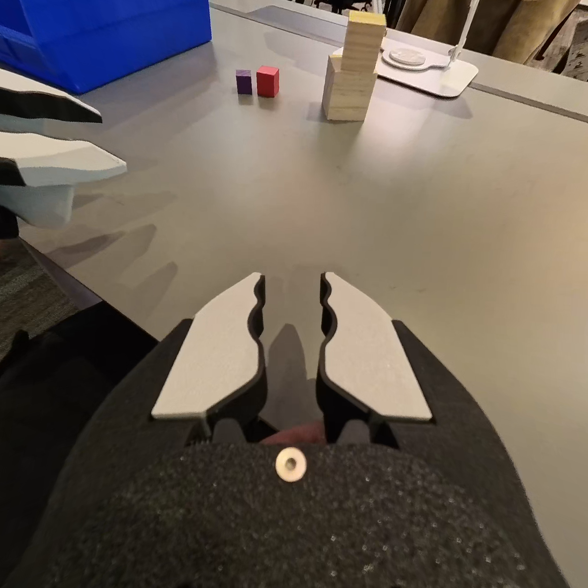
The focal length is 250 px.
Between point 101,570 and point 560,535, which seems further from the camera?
point 560,535

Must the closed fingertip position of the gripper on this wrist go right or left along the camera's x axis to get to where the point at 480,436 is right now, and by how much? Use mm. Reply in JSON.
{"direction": "right", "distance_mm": 44}

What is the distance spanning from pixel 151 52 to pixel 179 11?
0.075 m

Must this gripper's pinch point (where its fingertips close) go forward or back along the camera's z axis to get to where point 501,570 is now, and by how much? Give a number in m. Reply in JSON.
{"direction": "back", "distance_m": 0.106}

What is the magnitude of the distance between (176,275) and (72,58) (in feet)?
1.081

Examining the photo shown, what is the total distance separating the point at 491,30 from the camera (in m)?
1.108

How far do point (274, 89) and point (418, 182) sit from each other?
0.239 m

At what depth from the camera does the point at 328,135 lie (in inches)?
12.07

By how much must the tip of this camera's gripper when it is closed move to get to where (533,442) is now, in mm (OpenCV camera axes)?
(144, 99, 5)

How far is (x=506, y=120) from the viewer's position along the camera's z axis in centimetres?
35.5

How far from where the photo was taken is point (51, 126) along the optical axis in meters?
0.278

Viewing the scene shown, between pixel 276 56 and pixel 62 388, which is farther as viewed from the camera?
pixel 276 56

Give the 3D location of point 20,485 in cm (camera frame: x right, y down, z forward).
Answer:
(-24.2, 17.0, 21.9)

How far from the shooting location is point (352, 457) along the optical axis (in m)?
0.050

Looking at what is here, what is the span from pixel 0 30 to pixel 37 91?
0.875ft

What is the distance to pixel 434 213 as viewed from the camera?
247 millimetres

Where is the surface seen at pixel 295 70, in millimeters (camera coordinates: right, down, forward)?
(2, -359, 396)

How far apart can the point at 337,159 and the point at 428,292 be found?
0.606ft

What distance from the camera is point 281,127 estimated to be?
1.016 ft

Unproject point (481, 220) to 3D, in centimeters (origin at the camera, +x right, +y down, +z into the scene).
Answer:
(18.6, -7.3, 24.5)

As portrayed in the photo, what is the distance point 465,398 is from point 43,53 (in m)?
0.478

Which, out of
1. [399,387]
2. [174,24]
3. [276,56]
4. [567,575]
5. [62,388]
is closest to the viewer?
[399,387]

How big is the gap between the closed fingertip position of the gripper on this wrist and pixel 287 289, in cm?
5.0

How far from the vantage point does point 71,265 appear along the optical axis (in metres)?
0.192

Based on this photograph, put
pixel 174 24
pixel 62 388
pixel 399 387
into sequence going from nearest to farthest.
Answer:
pixel 399 387 < pixel 62 388 < pixel 174 24

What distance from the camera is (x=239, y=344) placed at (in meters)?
0.082

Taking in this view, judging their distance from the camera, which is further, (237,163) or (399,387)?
(237,163)
